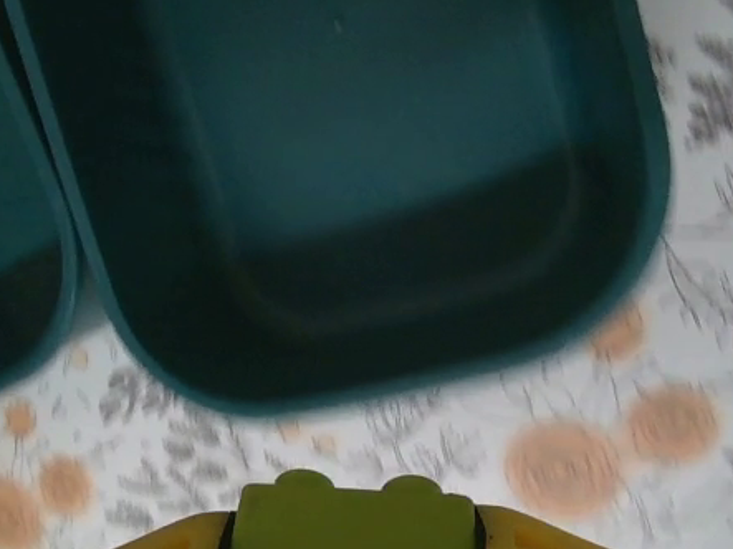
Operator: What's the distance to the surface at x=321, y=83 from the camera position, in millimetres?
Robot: 236 mm
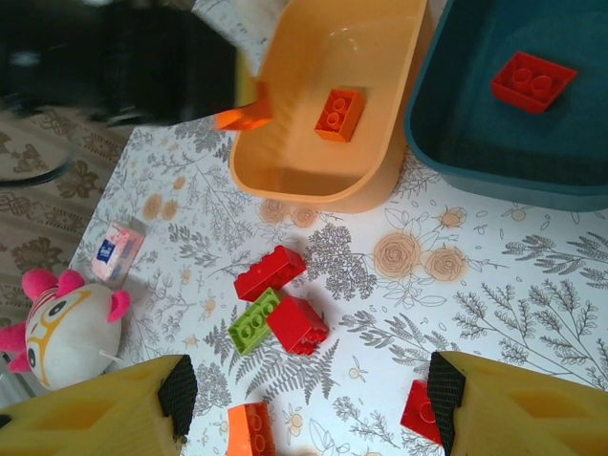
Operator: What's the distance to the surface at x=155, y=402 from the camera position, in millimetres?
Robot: 71 mm
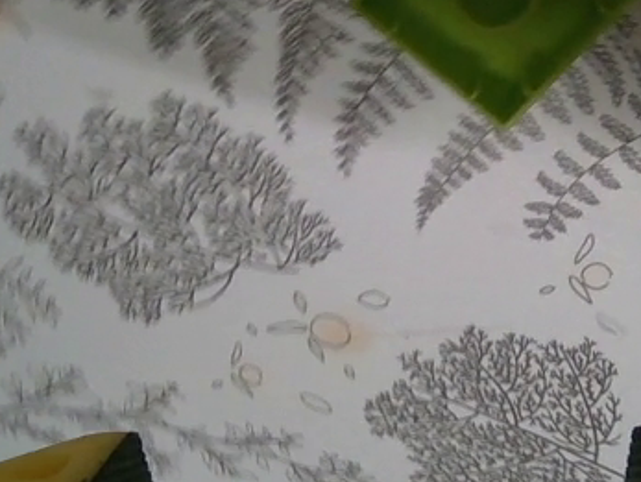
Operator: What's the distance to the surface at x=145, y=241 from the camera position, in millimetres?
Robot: 161 mm
